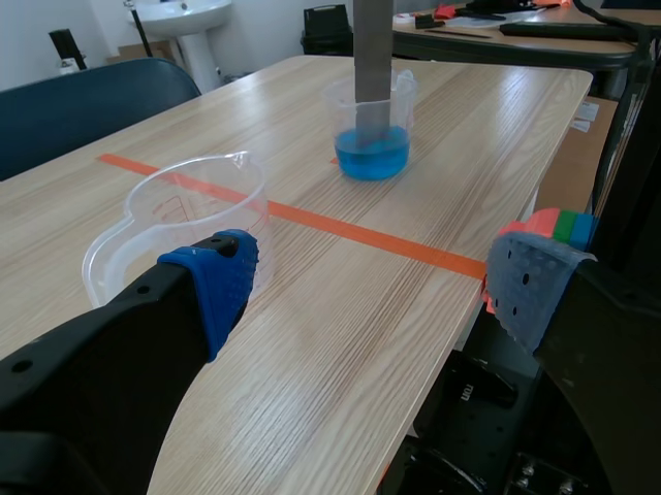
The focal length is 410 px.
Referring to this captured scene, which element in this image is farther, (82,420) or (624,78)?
(624,78)

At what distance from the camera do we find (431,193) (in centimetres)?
39.8

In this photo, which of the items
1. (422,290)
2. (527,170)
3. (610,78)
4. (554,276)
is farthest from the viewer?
(610,78)

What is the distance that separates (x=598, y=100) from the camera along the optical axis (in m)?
0.711

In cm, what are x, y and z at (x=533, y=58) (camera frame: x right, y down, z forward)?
(34.3, -33.9, 69.2)

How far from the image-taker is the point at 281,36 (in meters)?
2.571

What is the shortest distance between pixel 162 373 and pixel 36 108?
743 millimetres

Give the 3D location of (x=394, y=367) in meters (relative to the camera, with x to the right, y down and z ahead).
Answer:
(0.036, 0.068, 0.245)

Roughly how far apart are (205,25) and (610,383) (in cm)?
270.5

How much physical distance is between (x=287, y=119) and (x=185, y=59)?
218.6 cm

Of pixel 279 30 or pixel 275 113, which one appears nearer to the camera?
pixel 275 113

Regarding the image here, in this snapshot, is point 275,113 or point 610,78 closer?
point 275,113

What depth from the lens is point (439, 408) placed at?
44.2cm

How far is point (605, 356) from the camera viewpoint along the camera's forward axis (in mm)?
80

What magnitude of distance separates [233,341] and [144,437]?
0.190 meters

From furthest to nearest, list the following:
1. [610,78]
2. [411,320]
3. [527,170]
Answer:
[610,78], [527,170], [411,320]

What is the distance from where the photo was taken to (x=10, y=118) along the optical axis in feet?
2.011

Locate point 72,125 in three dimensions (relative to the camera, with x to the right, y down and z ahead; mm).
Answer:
(-428, -213, 659)

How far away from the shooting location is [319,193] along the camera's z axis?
0.420 metres

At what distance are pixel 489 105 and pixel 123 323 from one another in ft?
1.955

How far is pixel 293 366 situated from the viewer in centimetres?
25.2

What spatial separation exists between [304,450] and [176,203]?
0.196m

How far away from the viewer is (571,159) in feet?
2.565
